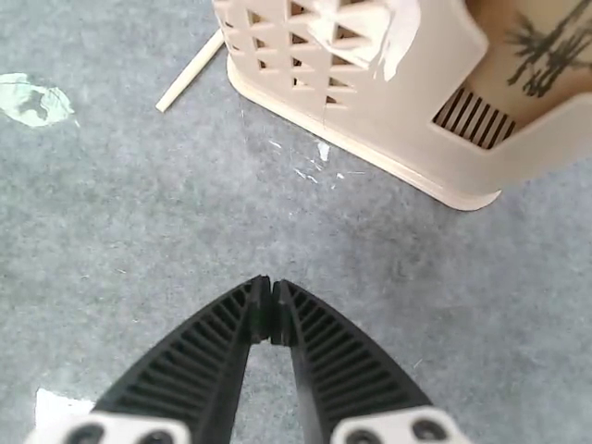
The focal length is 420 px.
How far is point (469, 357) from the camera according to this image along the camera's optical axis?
18.6 centimetres

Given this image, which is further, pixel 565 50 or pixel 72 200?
pixel 72 200

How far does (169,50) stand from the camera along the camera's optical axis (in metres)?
0.205

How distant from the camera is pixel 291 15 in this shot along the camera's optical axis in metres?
0.124

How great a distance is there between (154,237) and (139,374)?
0.116 m

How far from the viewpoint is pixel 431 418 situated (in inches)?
2.93

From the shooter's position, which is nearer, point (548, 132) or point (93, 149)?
point (548, 132)

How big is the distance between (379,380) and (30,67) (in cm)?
21.8

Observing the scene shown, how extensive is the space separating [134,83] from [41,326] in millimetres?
120

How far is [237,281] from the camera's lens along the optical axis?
19.0 centimetres

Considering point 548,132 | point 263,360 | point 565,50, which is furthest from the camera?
point 263,360

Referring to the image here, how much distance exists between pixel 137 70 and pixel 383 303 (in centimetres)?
16.2

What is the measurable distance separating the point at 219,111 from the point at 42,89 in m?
0.086

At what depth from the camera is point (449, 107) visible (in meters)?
0.136

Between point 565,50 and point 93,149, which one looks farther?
point 93,149

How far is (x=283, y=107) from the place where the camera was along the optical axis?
0.196 metres

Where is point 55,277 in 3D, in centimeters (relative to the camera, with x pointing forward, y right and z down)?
(18.9, -11.3, 2.5)

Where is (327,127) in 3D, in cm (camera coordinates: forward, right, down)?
(19.3, 1.1, -4.4)

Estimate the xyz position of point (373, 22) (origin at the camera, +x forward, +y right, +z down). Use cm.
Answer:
(10.8, 1.8, -5.1)

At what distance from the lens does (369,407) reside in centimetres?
8.0

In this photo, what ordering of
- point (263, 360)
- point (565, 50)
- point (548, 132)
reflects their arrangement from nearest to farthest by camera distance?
point (565, 50), point (548, 132), point (263, 360)

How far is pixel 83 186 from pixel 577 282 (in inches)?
9.15

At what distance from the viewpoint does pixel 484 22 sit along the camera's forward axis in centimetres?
9.7
